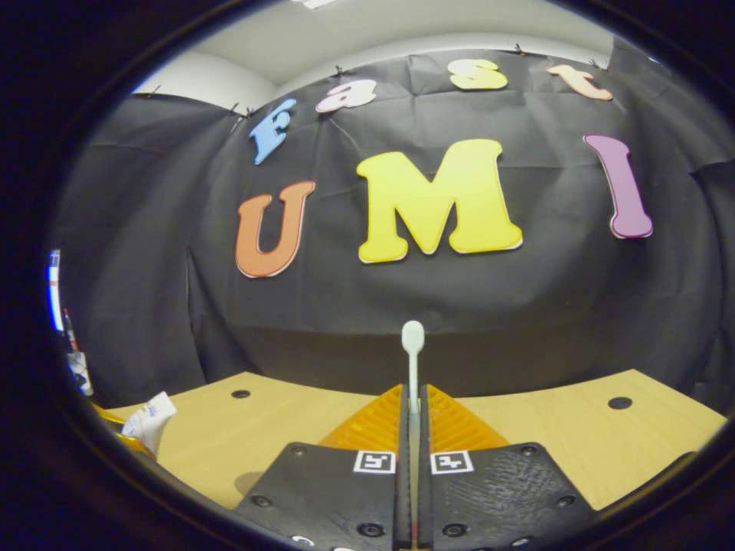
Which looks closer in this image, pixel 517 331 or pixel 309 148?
pixel 517 331

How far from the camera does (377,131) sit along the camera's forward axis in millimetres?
599

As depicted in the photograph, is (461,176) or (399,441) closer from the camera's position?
(399,441)

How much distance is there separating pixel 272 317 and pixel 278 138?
74.3 centimetres

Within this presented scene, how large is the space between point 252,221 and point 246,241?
0.243 feet

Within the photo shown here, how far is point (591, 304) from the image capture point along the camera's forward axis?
1.099ft

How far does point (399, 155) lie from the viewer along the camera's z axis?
1.835ft

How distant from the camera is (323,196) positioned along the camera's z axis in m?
0.626

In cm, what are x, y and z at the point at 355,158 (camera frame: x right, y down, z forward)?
(-4.7, -36.4, 60.8)

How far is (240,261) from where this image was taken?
70.6 centimetres

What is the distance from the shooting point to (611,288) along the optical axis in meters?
0.313

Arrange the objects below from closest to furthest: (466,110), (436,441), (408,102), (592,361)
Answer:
(436,441)
(592,361)
(466,110)
(408,102)

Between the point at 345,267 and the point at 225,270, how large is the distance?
1.528 ft

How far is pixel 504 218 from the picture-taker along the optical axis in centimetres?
43.6

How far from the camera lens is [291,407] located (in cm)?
46.2

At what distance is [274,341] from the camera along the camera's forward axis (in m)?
0.604

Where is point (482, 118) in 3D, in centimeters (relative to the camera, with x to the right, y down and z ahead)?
(28.2, -49.6, 47.9)

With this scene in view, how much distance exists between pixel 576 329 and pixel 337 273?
0.546 meters

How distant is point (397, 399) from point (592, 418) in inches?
16.50

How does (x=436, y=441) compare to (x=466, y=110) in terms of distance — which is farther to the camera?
(x=466, y=110)

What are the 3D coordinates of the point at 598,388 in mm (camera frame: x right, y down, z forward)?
(472, 278, 284)

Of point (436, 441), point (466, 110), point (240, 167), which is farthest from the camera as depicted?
point (240, 167)

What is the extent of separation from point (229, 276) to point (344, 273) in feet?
1.448
